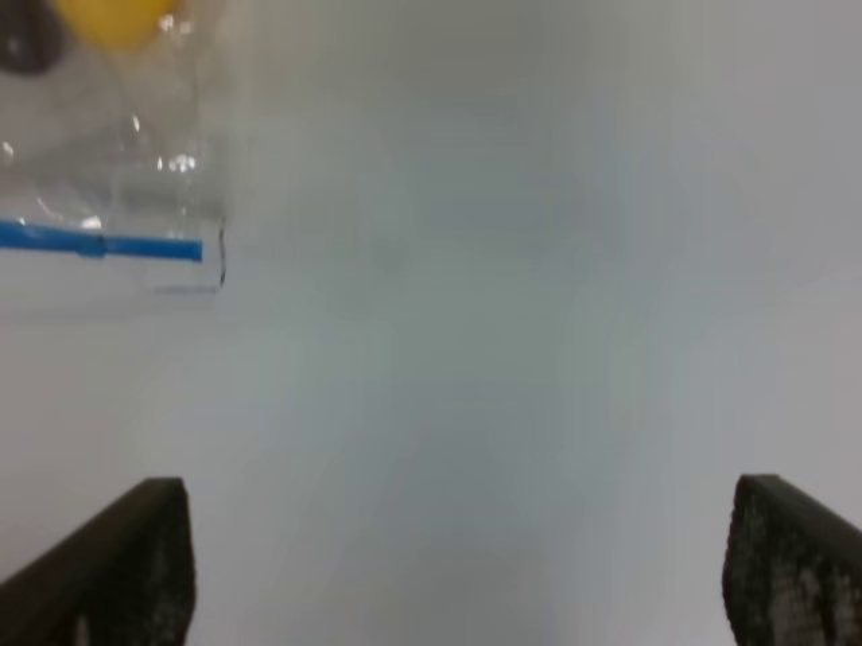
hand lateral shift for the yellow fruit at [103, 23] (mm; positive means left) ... +161
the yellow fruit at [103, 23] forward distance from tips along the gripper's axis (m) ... 0.356
